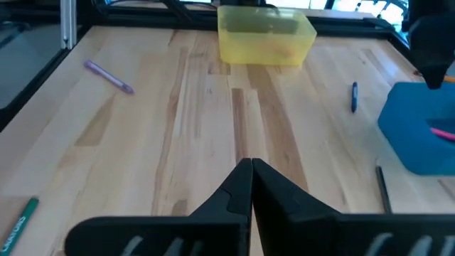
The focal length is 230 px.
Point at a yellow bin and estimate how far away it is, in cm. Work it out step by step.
Pixel: (266, 35)
Edges: (218, 34), (315, 37)
Apparent size = √((315 - 218)² + (37 - 34)²) = 97 px
Real size ≈ 17.9 cm
Distance from the camera = focal length × real size / apparent size = 230 × 17.9 / 97 = 42.4 cm
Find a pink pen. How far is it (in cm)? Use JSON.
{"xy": [90, 66], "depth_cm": 41.3}
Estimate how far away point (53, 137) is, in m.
0.30
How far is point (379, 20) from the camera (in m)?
0.61
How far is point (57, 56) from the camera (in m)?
0.43
